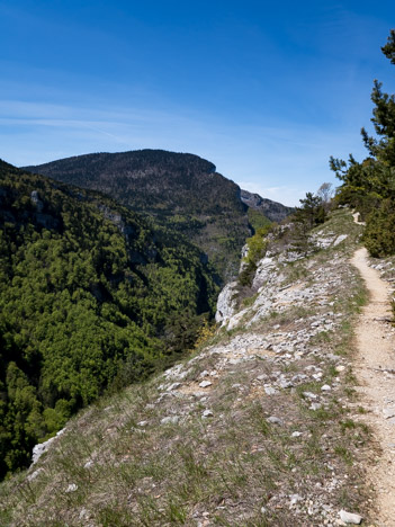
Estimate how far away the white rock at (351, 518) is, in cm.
367.8
